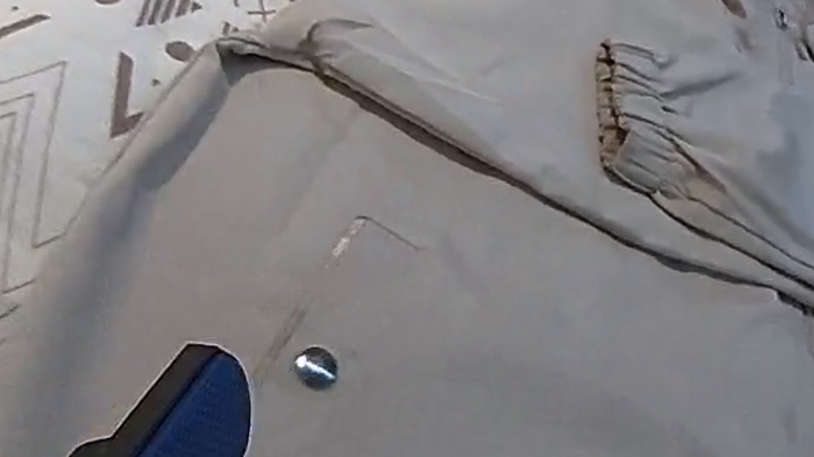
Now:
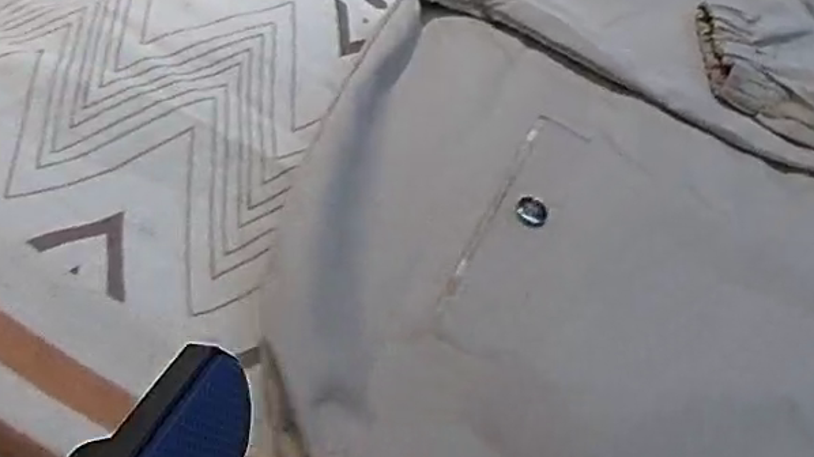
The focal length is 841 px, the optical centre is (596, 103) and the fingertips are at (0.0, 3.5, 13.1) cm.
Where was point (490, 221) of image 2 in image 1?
[260, 381]
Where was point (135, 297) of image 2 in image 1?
out of view
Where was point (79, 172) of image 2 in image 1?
out of view
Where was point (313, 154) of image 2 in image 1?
[38, 290]
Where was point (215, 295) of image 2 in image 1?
out of view
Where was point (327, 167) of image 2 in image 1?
[46, 314]
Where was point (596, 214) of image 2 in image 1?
[407, 361]
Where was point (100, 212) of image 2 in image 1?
out of view
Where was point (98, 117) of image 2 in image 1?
out of view
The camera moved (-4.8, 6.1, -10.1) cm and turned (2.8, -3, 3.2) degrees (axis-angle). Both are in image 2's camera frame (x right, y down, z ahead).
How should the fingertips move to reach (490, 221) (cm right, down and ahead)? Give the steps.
Match in image 1: (260, 381)
Lens distortion: too large to triangulate
Depth ~ 35.5 cm
Right of the camera = (x - centre x) * depth / focal length = (490 - 596) * 35.5 / 841 = -4.5 cm
Down from the camera = (y - centre y) * depth / focal length = (221 - 103) * 35.5 / 841 = 5.0 cm
From the fingertips = (right, down, depth) - fingertips = (-4.5, 5.0, 35.5) - (0.0, 3.5, 13.1) = (-4.5, 1.5, 22.4) cm
Is that point where the fingertips would close? no
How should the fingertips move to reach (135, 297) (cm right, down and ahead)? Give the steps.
Match in image 1: out of view, so can't triangulate
Depth ~ 25.4 cm
Right of the camera ~ -16.0 cm
Down from the camera ~ 6.7 cm
From the fingertips = (right, down, depth) - fingertips = (-16.0, 6.7, 25.4) - (0.0, 3.5, 13.1) = (-16.0, 3.2, 12.3) cm
Is that point where the fingertips would close? no
